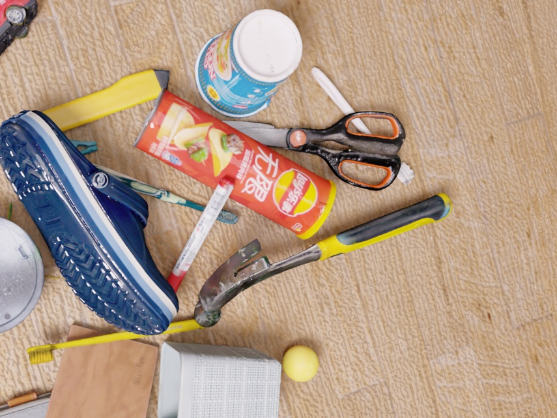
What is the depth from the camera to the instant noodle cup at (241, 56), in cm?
62.3
